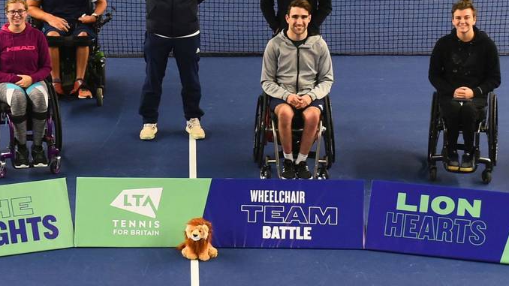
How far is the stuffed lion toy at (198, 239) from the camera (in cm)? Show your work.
Edges: (198, 217), (198, 260)
Actual size ≈ 31.4 cm
Size in pixels = 260 − 217 = 43 px
Focal length ≈ 1160 px
Depth = focal length × actual size ÷ size in pixels = 1160 × 31.4 ÷ 43 = 847.1 cm
